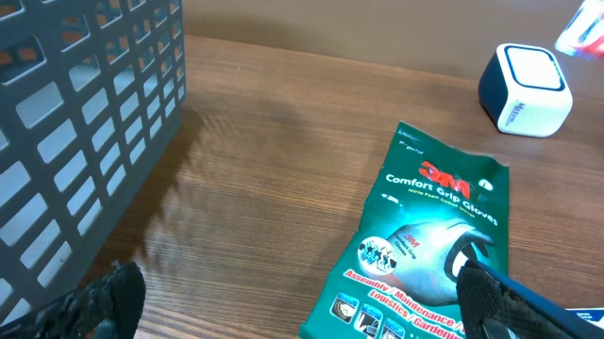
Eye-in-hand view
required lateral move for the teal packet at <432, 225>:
right
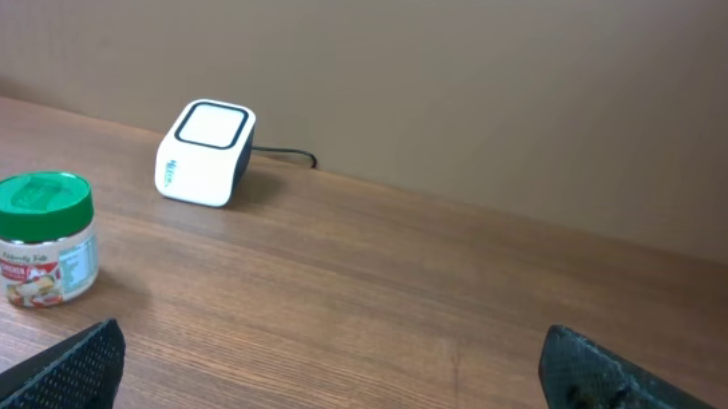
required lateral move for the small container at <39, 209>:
left
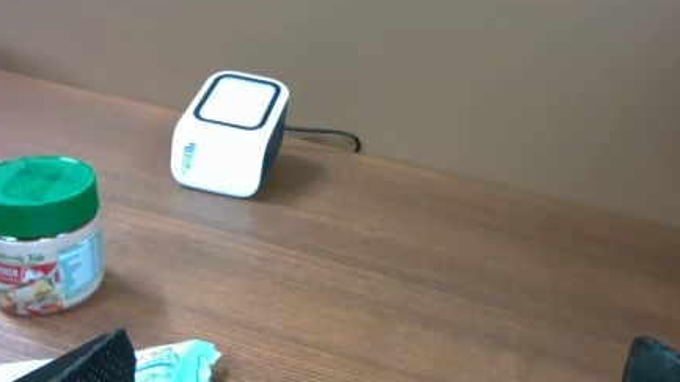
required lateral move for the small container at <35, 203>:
left
